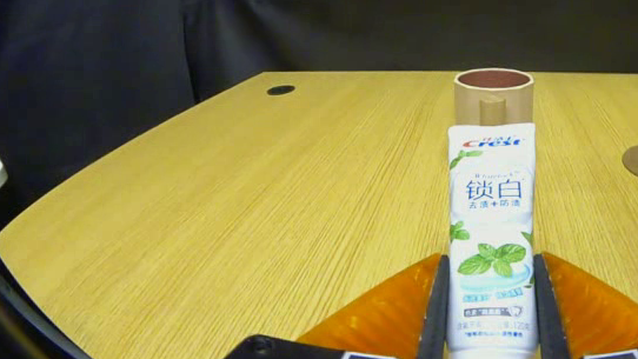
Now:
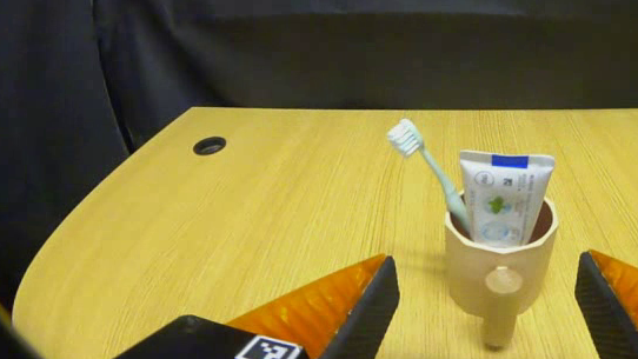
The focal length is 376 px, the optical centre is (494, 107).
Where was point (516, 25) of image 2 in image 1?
out of view
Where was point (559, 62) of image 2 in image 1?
[564, 28]
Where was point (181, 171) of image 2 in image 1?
[256, 99]
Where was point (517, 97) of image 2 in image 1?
[532, 56]
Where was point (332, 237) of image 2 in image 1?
[377, 125]
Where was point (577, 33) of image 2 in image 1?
[577, 3]
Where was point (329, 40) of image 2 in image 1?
[383, 12]
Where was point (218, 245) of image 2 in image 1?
[285, 131]
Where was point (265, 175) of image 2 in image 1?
[328, 99]
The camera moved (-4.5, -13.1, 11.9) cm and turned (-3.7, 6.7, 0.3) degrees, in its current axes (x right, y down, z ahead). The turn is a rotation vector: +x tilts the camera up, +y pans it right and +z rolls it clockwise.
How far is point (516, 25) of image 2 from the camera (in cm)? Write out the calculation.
Match in image 1: out of view, so can't triangulate
Depth by eye ≈ 49.9 cm
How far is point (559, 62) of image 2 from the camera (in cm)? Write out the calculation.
Match in image 1: (564, 28)
Lens distortion: too large to triangulate
Depth by eye ≈ 53.1 cm
